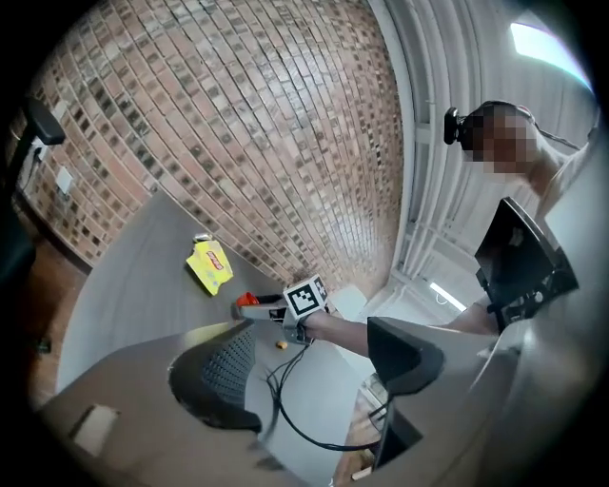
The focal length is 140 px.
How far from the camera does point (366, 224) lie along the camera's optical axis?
1.372 meters

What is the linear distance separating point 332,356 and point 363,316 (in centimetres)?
308.4

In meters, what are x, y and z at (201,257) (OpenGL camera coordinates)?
(-0.275, -0.032, -0.320)

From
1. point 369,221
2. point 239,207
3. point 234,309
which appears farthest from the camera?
point 369,221

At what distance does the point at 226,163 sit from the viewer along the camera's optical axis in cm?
53.0

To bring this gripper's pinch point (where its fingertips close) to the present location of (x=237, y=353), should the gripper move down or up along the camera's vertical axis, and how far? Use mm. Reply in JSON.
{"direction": "down", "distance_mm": 20}

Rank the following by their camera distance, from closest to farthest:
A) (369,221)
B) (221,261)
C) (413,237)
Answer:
(221,261), (369,221), (413,237)

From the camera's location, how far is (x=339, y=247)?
4.342 feet

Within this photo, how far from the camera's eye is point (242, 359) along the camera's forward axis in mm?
83

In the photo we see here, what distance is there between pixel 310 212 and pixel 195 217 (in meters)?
0.656

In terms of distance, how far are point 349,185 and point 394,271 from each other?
2.799m

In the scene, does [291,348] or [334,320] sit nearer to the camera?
[334,320]

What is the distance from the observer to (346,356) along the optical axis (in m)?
2.841

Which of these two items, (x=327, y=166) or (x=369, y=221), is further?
(x=369, y=221)

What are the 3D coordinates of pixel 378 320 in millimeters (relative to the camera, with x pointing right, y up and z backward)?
(53, -57, -96)

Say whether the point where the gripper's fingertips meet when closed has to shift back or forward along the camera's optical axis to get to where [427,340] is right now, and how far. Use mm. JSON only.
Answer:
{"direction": "back", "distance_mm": 54}

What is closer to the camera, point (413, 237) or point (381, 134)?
point (381, 134)

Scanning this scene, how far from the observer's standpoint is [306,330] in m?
0.289

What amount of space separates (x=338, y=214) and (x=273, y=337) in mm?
924

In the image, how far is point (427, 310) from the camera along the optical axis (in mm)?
2674

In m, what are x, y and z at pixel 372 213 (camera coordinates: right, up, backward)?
(0.632, 0.309, -1.335)

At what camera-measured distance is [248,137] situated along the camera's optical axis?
1.699 feet

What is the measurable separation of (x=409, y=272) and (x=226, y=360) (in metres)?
3.399

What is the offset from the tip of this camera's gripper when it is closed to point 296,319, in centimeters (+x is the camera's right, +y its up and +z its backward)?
(-3.2, -9.5, -15.8)

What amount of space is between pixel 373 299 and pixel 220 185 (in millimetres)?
3922

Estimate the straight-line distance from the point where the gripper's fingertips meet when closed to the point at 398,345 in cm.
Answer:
6.3

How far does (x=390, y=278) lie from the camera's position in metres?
3.252
